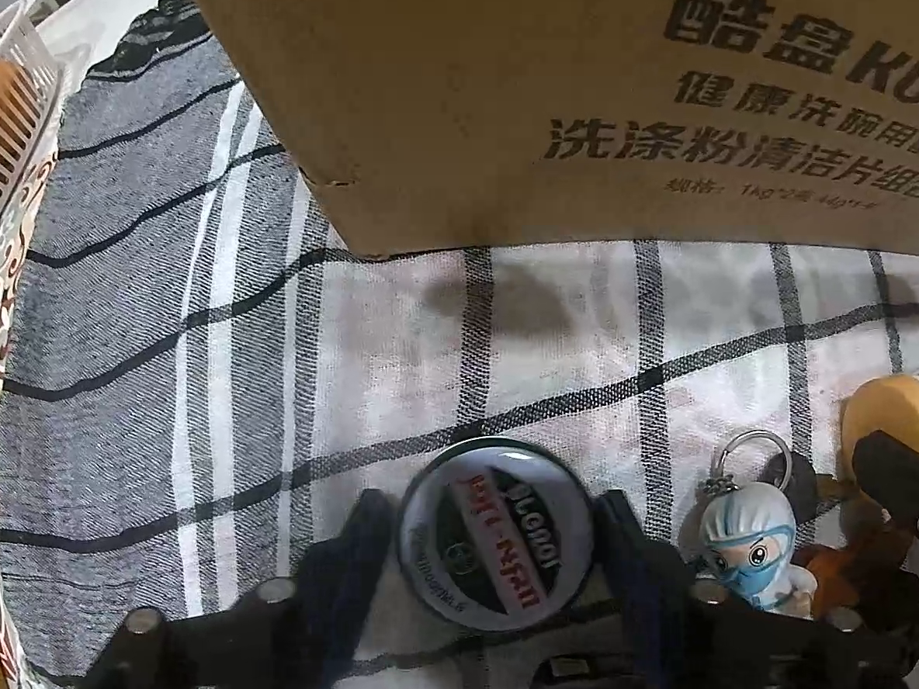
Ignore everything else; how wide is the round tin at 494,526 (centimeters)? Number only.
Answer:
4.6
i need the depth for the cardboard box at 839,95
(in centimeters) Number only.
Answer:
5.9
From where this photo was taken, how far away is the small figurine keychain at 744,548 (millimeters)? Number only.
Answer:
97
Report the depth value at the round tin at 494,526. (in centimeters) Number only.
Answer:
10.7
